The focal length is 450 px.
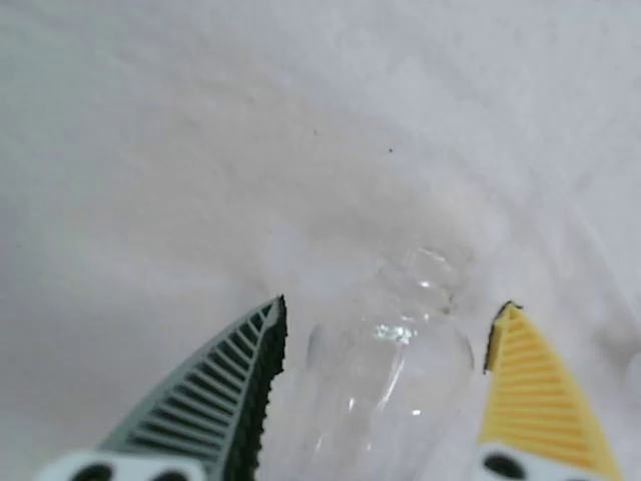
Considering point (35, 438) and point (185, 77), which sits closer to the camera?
point (185, 77)

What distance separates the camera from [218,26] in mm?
105

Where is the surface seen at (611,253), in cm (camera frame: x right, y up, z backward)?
(8.1, -0.3, -12.6)

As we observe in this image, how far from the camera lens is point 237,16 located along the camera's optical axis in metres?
0.105

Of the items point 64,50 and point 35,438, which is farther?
point 35,438

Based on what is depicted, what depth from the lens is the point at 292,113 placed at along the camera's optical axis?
0.369 feet

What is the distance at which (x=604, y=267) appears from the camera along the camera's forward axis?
0.128 metres

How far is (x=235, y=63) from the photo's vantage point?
0.108 m

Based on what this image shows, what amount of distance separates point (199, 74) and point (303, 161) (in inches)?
1.28

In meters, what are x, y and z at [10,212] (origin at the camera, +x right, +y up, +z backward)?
(-0.084, 0.008, -0.123)

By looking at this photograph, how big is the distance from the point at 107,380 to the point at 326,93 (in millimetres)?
110

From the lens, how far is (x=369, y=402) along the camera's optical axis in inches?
5.27

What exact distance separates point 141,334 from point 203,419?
0.059 meters

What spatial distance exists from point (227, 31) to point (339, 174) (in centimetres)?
4.3

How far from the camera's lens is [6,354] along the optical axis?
140 mm

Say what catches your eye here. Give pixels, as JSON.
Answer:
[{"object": "clear bottle", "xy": [402, 362]}]

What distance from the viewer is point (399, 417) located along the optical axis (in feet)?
0.447
